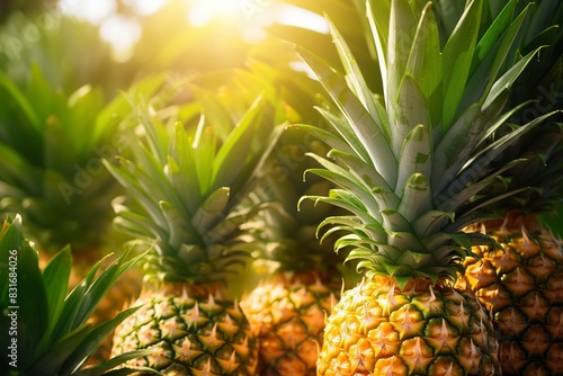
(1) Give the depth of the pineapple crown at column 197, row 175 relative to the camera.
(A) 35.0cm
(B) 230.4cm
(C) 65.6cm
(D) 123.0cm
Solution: C
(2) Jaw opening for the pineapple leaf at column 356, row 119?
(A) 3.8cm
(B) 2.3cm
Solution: B
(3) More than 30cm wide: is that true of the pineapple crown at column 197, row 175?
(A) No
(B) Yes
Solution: A
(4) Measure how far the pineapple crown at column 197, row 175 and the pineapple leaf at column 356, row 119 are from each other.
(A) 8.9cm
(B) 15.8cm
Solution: B
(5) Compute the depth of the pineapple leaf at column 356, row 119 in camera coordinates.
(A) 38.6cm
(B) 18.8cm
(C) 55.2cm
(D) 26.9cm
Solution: C
